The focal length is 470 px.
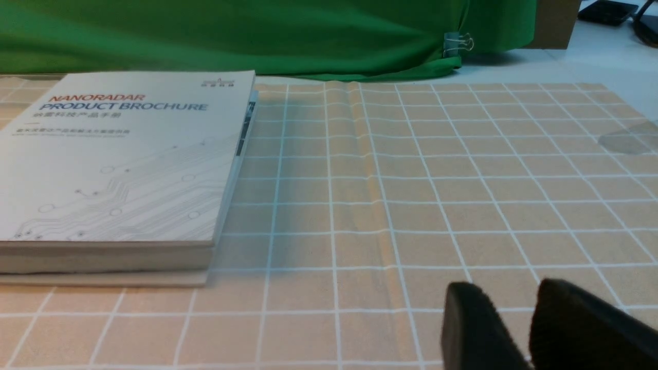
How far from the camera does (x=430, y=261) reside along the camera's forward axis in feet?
0.997

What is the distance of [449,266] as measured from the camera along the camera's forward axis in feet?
0.985

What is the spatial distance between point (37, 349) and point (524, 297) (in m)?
0.276

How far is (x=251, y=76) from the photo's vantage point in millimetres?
453

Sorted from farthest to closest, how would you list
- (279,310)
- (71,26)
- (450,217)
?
1. (71,26)
2. (450,217)
3. (279,310)

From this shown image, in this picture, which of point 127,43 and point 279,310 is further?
point 127,43

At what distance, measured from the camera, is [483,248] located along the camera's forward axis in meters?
0.313

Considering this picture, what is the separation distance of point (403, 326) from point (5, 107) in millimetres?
460

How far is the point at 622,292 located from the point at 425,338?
125mm

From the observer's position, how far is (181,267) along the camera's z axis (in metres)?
0.282

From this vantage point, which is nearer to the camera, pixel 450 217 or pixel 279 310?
pixel 279 310

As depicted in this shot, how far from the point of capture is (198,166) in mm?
327

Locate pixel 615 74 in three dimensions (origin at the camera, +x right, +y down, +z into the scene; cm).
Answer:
(30.3, -13.1, 51.3)

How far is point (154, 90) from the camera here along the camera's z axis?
0.428m

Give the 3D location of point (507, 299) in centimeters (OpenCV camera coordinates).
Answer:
(10.0, 6.3, 27.8)

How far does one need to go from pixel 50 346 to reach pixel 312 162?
0.224 meters

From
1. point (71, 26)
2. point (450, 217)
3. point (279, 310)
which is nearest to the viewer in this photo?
point (279, 310)

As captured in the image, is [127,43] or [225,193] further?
[127,43]

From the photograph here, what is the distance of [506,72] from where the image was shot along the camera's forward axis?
21.18 inches

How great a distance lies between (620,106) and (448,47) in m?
0.182

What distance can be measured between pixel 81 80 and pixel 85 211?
0.219 meters

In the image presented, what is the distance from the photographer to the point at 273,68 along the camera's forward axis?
20.95 inches

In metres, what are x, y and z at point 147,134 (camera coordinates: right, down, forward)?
(-0.149, -0.046, 0.364)
